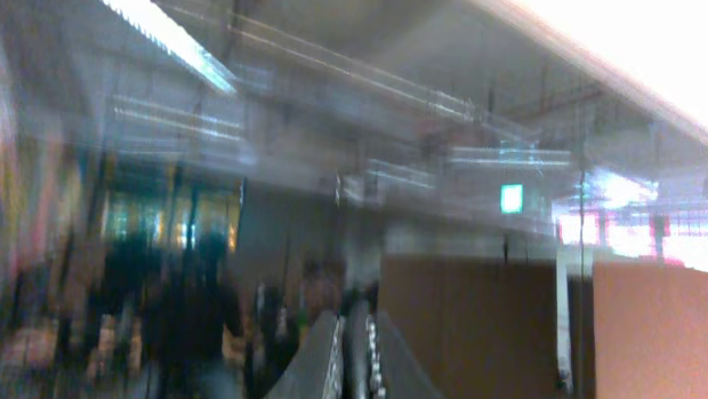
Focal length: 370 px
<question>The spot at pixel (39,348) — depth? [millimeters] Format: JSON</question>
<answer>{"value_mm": 1824}</answer>
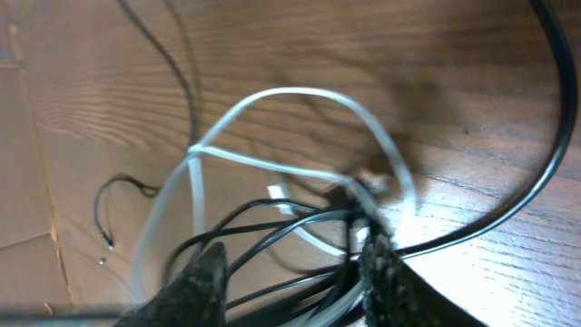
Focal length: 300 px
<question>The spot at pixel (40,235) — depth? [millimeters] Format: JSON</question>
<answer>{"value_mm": 692}</answer>
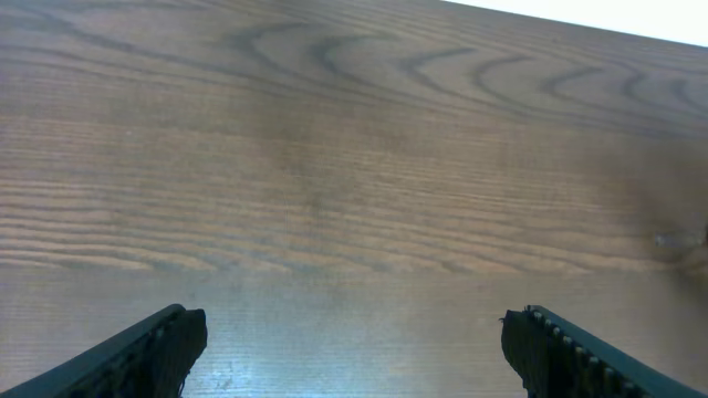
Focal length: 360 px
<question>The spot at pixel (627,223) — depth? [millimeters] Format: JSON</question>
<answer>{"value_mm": 474}</answer>
